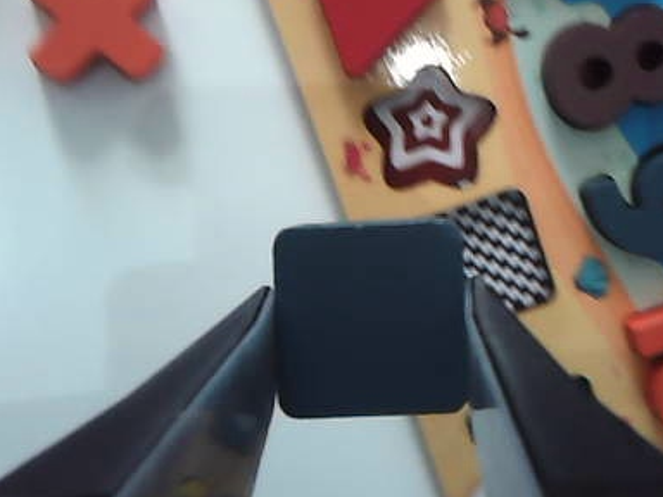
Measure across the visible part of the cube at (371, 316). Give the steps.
Physical size ≈ 3.2 cm
Edge pixels: (368, 223), (375, 416)
Apparent size = sqrt((375 - 368)^2 + (416 - 223)^2) = 193 px
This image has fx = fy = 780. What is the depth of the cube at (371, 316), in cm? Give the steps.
Distance = focal length * physical size / apparent size = 780 * 3.2 / 193 = 12.9 cm
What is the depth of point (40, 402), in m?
0.19
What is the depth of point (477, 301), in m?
0.12
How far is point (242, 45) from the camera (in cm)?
20.0
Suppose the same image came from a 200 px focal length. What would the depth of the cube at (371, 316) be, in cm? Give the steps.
Distance = focal length * physical size / apparent size = 200 * 3.2 / 193 = 3.3 cm
